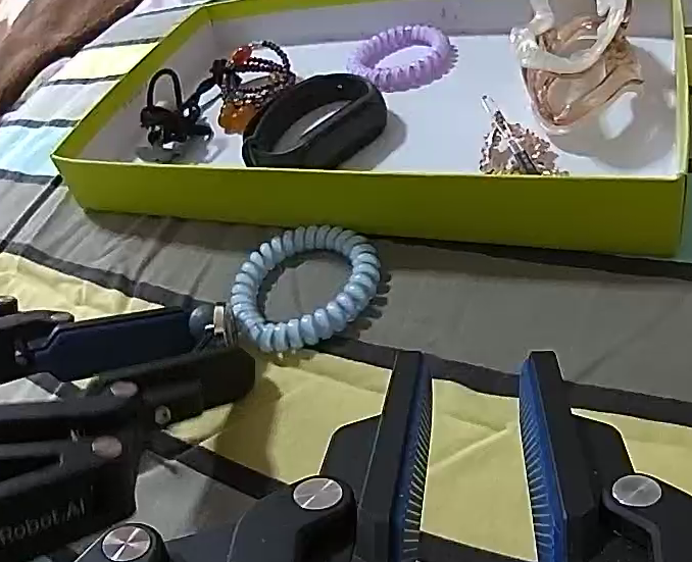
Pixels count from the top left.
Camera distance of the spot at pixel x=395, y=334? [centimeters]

I'd estimate 20 centimeters.

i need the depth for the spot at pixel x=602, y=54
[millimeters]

Roughly 203 millimeters.

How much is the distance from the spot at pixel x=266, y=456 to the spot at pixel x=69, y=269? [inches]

Just about 6 inches.

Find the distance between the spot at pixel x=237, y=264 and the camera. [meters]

The depth is 0.24 meters.

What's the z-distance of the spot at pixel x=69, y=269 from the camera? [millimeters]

About 276 millimeters.

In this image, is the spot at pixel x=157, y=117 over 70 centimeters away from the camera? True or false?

false

